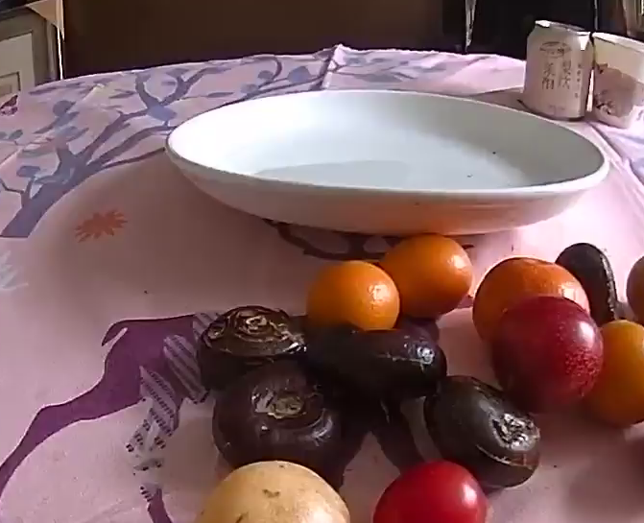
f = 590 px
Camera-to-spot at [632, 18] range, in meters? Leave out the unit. 2.30
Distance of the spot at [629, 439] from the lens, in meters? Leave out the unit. 0.19
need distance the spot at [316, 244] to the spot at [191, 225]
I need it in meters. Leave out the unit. 0.07
